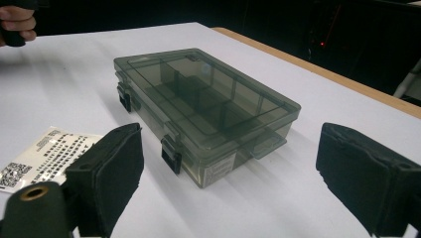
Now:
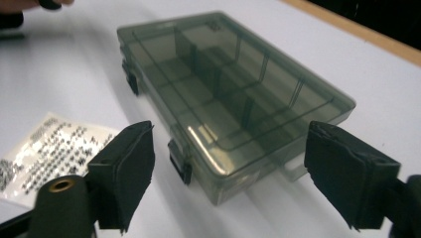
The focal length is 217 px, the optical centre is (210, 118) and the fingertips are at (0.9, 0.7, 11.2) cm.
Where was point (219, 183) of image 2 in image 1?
[205, 158]
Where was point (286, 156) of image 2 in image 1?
[253, 143]
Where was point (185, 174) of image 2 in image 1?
[175, 162]
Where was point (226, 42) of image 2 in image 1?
[203, 71]
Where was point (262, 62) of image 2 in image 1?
[232, 85]
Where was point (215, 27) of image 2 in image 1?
[193, 59]
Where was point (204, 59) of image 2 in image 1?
[185, 85]
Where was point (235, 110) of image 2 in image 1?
[213, 120]
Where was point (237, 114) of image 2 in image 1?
[215, 123]
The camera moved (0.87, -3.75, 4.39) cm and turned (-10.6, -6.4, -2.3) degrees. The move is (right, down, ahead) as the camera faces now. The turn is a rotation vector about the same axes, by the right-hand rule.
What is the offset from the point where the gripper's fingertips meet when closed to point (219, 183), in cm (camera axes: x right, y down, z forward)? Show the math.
Same point in image 1: (205, 158)
Lens distortion: small
With the camera's turn undone = (205, 158) rotated by (10.6, 6.4, 2.3) degrees = (228, 118)
Parallax in y = 118 - 183 = -65 px
Pixels from centre = 118 - 118 = 0 px
Depth = (focal length × move down - pixels from centre × move ahead) / parallax = (217 × (-3.75) - 0 × 4.39) / (-65) = (-813.75 - 0) / (-65) = -813.75 / (-65) = 12.5 cm
Right of the camera = (x - centre x) × depth / focal length = (219 - 210) × 12.5 / 217 = 0.5 cm
Down from the camera = (y - centre y) × depth / focal length = (183 - 118) × 12.5 / 217 = 3.7 cm
Offset = (right, down, depth) - fingertips = (0.5, 3.7, 12.5) - (0.9, 0.7, 11.2) = (-0.4, 3.0, 1.3) cm
Between the fingers? no
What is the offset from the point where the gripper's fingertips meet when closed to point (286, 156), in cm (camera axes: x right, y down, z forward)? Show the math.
Same point in image 1: (253, 143)
Lens distortion: small
With the camera's turn undone = (253, 143) rotated by (10.6, 6.4, 2.3) degrees = (278, 105)
Parallax in y = 105 - 156 = -51 px
Pixels from centre = 105 - 118 = -13 px
Depth = (focal length × move down - pixels from centre × move ahead) / parallax = (217 × (-3.75) - (-13) × 4.39) / (-51) = (-813.75 - (-57.07)) / (-51) = -756.68 / (-51) = 14.8 cm
Right of the camera = (x - centre x) × depth / focal length = (286 - 210) × 14.8 / 217 = 5.2 cm
Down from the camera = (y - centre y) × depth / focal length = (156 - 118) × 14.8 / 217 = 2.6 cm
Offset = (right, down, depth) - fingertips = (5.2, 2.6, 14.8) - (0.9, 0.7, 11.2) = (4.3, 1.9, 3.6) cm
Between the fingers? no
